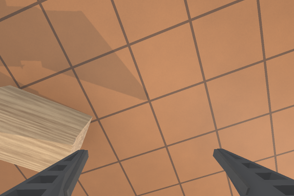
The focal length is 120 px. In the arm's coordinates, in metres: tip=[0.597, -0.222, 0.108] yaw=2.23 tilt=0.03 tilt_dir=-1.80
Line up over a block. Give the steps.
Block: at (29, 128)
Where the gripper would land: (146, 122)
Offset right in the picture ~ -0.071 m
Offset up in the picture ~ 0.012 m (measured parallel to the ground, though from here the point appears below the landing spot)
Picture right, in the arm's axes = (cos(yaw), sin(yaw)) = (cos(2.23), sin(2.23)) = (-0.612, 0.790)
Picture up, in the arm's axes = (-sin(yaw), cos(yaw)) = (-0.790, -0.612)
Move = offset right * picture right + offset up * picture up = -0.071 * (-0.612, 0.790) + 0.012 * (-0.790, -0.612) = (0.034, -0.063) m
Target = tip + move = (0.597, -0.222) + (0.034, -0.063) = (0.631, -0.285) m
Length of the move = sqrt(0.034**2 + (-0.063)**2) = 0.072 m
Lined up already (within 0.02 m)? 0.072 >= 0.02, so no
